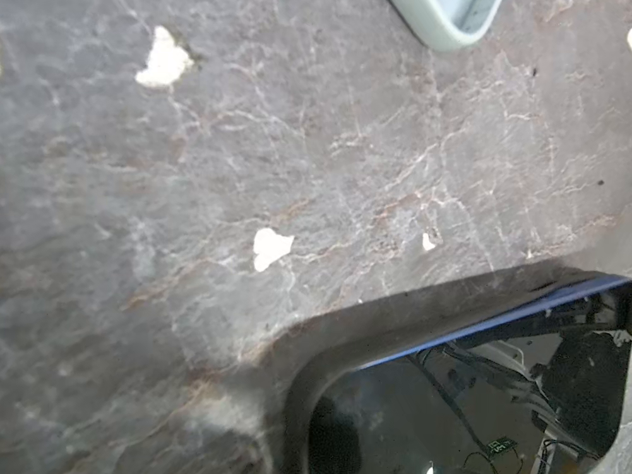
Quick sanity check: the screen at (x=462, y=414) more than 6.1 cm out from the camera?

yes

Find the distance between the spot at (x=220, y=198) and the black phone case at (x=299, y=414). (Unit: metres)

0.048

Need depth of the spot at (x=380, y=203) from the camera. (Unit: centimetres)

11.2

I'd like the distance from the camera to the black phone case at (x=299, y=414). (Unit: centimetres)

9.4

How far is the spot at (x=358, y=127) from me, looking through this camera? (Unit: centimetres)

10.6

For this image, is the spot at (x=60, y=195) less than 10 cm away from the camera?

yes

